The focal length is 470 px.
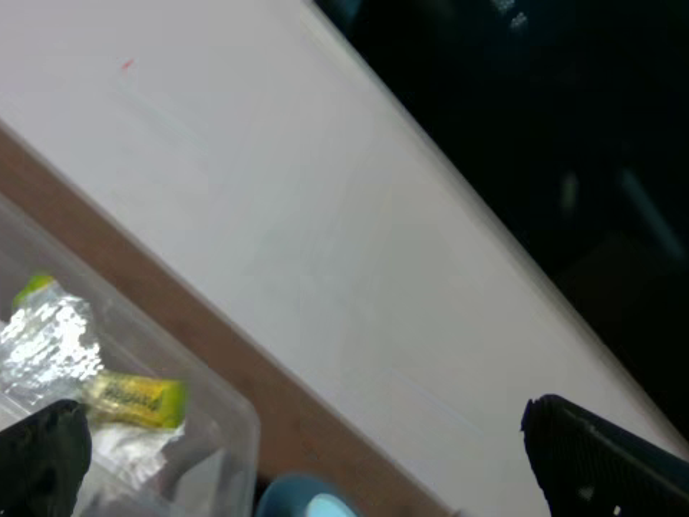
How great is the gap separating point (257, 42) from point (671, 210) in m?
0.636

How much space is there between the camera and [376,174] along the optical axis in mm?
608

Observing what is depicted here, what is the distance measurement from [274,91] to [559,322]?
52.7 cm

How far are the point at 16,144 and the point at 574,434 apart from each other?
635mm

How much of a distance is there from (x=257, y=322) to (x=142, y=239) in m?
0.195

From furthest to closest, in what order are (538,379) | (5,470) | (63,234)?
(538,379) → (63,234) → (5,470)

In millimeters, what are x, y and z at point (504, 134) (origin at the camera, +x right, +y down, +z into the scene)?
(215, -169, 654)

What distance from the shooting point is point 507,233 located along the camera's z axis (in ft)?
2.195

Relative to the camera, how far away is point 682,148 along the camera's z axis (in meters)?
0.694

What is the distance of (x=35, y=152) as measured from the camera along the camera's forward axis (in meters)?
0.540

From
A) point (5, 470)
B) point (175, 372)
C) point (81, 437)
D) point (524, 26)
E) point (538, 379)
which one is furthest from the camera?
point (538, 379)

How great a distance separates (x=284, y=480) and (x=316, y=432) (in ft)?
0.710

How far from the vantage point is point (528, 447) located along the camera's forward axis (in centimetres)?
9.7

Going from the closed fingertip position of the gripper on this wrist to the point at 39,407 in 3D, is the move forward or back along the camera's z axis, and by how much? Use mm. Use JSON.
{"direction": "forward", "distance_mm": 185}

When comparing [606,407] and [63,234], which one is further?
[606,407]

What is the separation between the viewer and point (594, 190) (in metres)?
0.698

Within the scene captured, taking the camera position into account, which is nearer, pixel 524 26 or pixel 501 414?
pixel 524 26

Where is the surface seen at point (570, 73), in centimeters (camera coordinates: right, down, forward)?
(29.6, -24.3, 63.9)

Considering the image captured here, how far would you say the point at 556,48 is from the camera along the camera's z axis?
0.625 meters

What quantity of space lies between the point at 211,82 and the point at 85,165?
0.191 m

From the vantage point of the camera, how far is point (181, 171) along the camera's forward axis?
57.3 cm

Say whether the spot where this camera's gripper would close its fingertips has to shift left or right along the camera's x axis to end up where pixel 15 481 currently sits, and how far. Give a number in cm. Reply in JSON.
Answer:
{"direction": "left", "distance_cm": 4.5}

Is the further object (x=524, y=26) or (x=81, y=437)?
(x=524, y=26)

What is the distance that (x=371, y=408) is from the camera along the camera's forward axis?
2.408 ft

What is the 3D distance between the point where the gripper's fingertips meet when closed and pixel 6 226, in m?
0.306

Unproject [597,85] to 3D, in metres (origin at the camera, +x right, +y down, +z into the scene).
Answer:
(0.335, -0.230, 0.649)

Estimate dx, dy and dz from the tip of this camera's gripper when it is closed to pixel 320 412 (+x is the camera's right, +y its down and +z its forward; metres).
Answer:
(-0.027, 0.194, 0.592)
